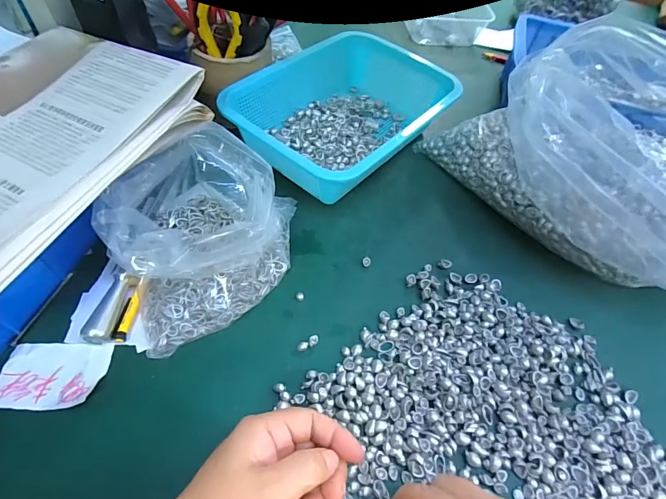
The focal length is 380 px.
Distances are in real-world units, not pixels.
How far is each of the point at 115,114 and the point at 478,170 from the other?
0.373 metres

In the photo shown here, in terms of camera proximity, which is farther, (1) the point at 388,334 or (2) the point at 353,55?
(2) the point at 353,55

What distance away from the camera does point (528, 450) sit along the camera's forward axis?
0.983ft

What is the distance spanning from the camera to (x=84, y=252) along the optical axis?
0.369 meters

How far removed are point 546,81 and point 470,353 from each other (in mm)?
257

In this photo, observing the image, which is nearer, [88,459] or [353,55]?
[88,459]

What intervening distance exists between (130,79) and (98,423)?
0.935 feet

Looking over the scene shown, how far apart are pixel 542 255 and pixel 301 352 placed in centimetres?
29.1

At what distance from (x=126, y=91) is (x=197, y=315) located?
0.204m

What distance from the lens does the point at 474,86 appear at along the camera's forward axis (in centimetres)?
64.0

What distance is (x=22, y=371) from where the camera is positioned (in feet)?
0.994

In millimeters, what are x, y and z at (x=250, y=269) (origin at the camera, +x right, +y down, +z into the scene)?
(-77, 19, 355)

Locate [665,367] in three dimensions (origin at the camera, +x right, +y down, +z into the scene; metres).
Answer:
(0.321, 0.114, 0.369)

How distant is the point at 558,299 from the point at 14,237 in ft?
1.576

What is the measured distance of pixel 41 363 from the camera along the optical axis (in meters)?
0.308

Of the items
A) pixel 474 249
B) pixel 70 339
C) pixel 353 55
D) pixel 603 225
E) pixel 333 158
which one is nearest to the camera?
pixel 70 339

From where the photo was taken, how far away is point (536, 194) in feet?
1.297

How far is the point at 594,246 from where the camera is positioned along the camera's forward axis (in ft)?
1.217

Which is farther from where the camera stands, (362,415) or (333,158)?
(333,158)

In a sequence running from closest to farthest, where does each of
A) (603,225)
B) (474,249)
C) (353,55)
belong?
(603,225) → (474,249) → (353,55)

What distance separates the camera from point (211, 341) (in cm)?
33.5

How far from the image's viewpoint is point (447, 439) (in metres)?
0.299

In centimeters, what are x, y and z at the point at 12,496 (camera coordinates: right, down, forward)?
(-21.5, 16.6, 25.6)
